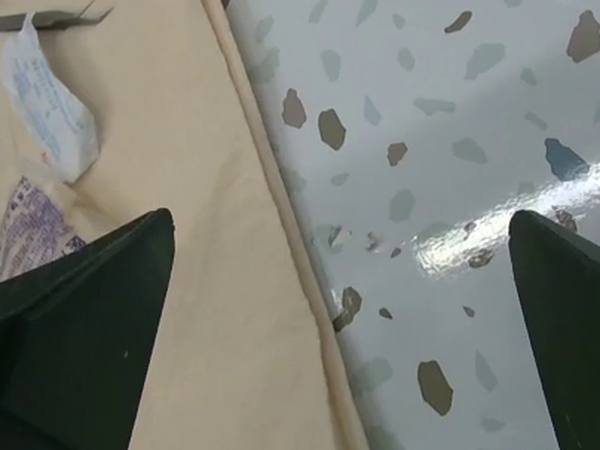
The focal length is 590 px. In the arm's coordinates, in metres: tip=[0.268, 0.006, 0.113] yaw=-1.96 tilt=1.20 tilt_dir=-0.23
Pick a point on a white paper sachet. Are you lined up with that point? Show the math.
White paper sachet: at (55, 116)
Spot straight below the gripper: (436, 266)
Offset right in the picture ≈ -0.204 m
Offset up in the picture ≈ 0.087 m
Picture right, in the arm's axes = (cos(yaw), sin(yaw)) = (cos(-1.96), sin(-1.96)) = (-0.379, -0.925)
Picture up, in the arm's axes = (-sin(yaw), cos(yaw)) = (0.925, -0.379)
Move = offset right × picture right + offset up × picture up = -0.204 × (-0.379, -0.925) + 0.087 × (0.925, -0.379) = (0.158, 0.156) m
New position = tip + move = (0.268, 0.006) + (0.158, 0.156) = (0.426, 0.162) m
Length of the move = √(0.158² + 0.156²) = 0.222 m
Lined up (within 0.02 m)? 0.222 ≥ 0.02, so no
